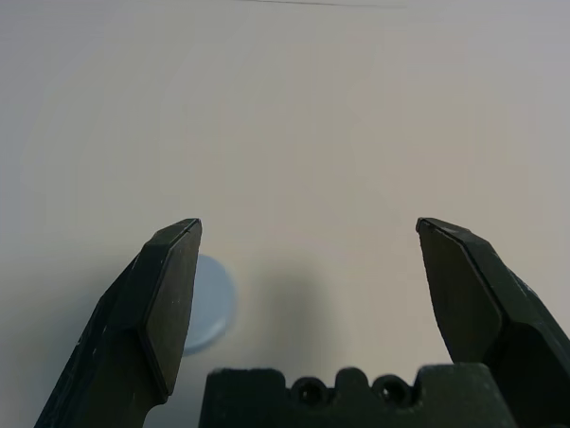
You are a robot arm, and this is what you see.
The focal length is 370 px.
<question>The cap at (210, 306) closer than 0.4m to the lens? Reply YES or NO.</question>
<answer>YES</answer>
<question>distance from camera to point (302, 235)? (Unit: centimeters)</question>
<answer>Point (302, 235) sits about 22.4cm away.</answer>
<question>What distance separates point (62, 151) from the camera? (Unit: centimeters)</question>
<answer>Maybe 25.9cm.</answer>
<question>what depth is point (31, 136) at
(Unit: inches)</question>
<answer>Around 10.5in.</answer>
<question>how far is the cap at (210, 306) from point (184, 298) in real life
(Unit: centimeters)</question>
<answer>About 8.7cm, straight-line.</answer>
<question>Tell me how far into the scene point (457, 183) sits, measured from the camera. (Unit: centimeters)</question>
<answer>24.9cm or so.</answer>
